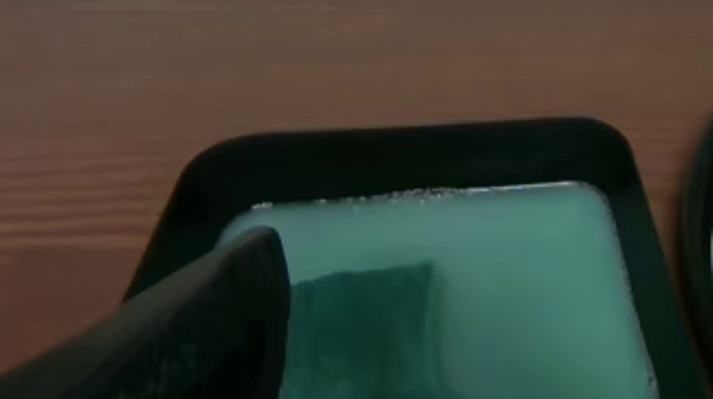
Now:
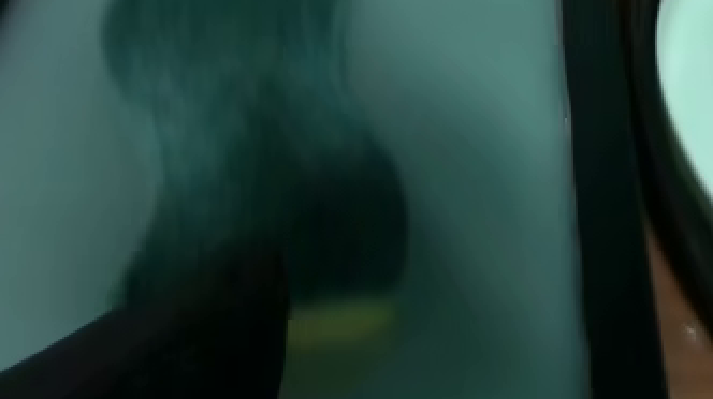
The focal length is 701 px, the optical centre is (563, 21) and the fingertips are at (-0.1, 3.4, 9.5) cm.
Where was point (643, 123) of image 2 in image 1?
out of view
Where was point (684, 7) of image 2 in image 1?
out of view
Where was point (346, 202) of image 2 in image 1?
out of view
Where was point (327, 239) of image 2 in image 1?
out of view
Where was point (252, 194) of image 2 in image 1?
out of view
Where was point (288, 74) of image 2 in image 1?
[392, 387]
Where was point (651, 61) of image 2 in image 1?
out of view
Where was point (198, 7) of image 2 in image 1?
[314, 347]
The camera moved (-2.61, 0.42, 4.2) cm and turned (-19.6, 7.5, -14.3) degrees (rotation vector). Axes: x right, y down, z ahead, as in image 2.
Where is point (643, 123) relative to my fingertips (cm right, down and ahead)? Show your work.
Same point in image 1: out of view, so can't triangulate
Estimated depth ≈ 23.3 cm
Right of the camera = (x - centre x) * depth / focal length = (643 - 563) * 23.3 / 701 = 2.7 cm
Down from the camera = (y - centre y) * depth / focal length = (123 - 21) * 23.3 / 701 = 3.4 cm
Offset = (right, down, depth) - fingertips = (2.7, 3.4, 23.3) - (-0.1, 3.4, 9.5) = (2.8, 0.0, 13.8) cm
Between the fingers? no
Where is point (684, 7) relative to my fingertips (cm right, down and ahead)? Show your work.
Same point in image 1: out of view, so can't triangulate
Estimated depth ≈ 27.8 cm
Right of the camera = (x - centre x) * depth / focal length = (684 - 563) * 27.8 / 701 = 4.8 cm
Down from the camera = (y - centre y) * depth / focal length = (7 - 21) * 27.8 / 701 = -0.6 cm
Offset = (right, down, depth) - fingertips = (4.8, -0.6, 27.8) - (-0.1, 3.4, 9.5) = (4.9, -4.0, 18.3) cm
Between the fingers? no
